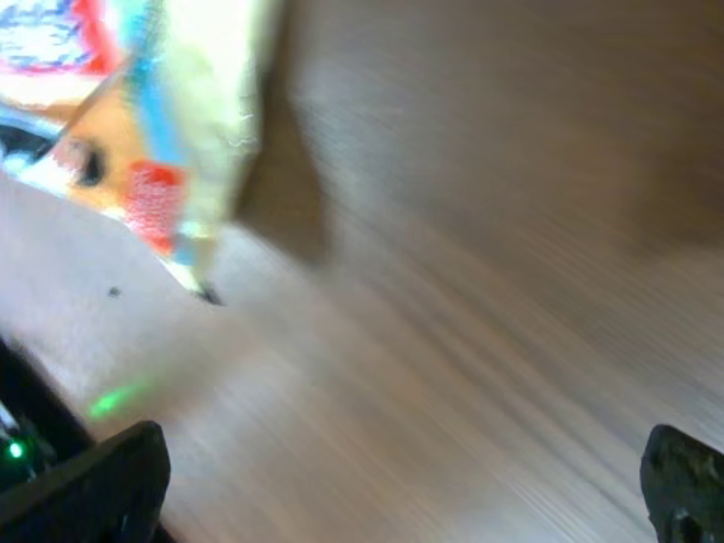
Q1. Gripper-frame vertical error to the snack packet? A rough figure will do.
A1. Up: 60 mm

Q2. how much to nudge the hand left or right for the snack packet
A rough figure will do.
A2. Left: 96 mm

